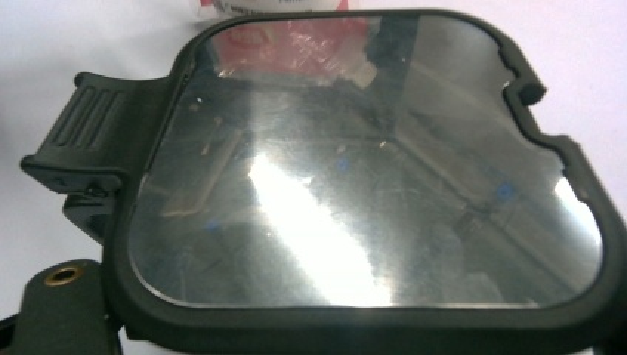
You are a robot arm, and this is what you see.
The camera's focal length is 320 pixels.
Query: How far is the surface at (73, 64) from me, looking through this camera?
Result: Approx. 21.9 cm.
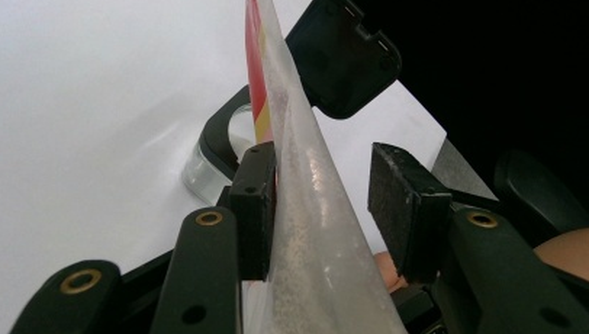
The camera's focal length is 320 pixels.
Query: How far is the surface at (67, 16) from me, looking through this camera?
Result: Approx. 26.4 cm.
